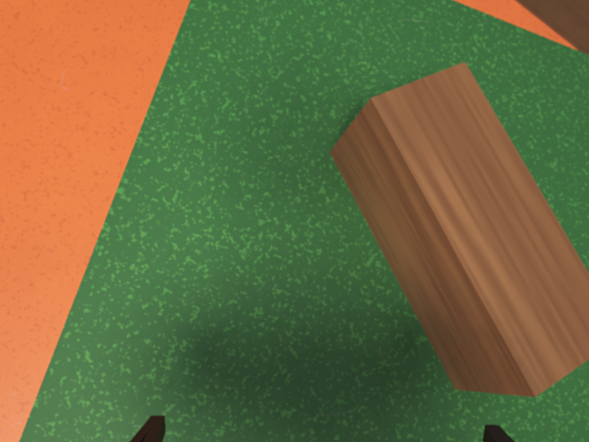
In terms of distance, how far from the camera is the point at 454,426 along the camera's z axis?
247mm

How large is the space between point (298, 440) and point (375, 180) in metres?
0.12

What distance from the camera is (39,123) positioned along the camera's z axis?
24.0 cm

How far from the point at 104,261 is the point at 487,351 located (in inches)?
6.68

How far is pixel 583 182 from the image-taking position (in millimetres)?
304

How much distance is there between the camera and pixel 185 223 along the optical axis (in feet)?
0.80

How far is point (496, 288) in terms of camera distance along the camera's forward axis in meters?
0.21

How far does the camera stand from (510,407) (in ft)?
0.84

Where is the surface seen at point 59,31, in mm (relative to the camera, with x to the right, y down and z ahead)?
(-116, -94, 254)

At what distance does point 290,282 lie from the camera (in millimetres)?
247

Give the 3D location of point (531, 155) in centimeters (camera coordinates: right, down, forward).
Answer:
(13.8, -3.8, 30.1)

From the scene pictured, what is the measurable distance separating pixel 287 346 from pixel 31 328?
0.11 m

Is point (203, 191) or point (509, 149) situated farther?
point (203, 191)

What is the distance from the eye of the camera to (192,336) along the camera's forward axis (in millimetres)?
230

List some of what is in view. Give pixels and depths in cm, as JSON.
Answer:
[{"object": "block", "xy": [470, 237], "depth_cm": 20.9}]

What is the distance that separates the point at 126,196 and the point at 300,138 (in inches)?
3.63

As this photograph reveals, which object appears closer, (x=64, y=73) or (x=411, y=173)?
(x=411, y=173)
